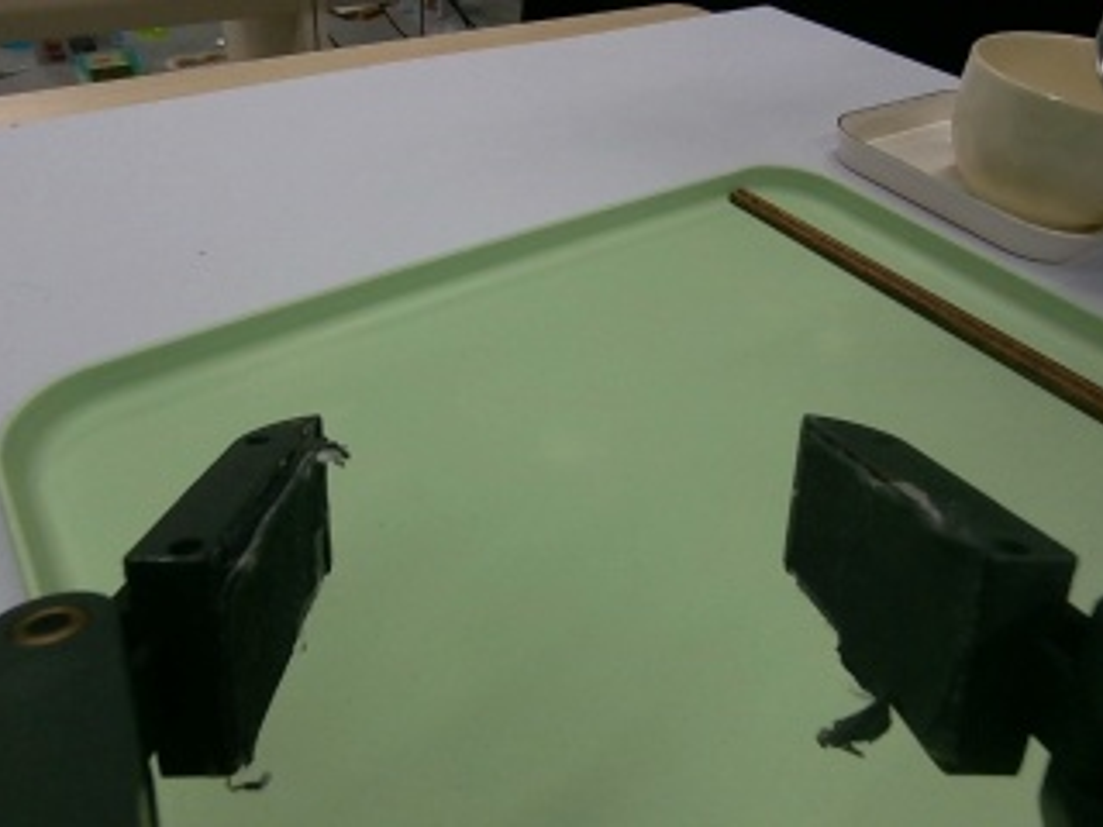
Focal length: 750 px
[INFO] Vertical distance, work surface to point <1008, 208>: 1.6 centimetres.
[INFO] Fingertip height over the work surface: 9.2 centimetres.
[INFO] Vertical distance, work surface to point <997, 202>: 1.6 centimetres.
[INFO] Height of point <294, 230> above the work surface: 0.0 centimetres.
